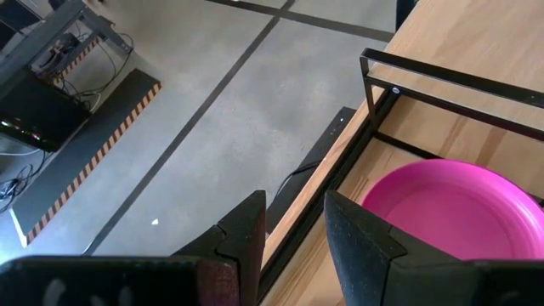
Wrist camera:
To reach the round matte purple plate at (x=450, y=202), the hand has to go right.
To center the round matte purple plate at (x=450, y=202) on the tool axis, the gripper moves 20.8cm right and 11.4cm down.
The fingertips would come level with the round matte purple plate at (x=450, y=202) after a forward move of 20.1cm.
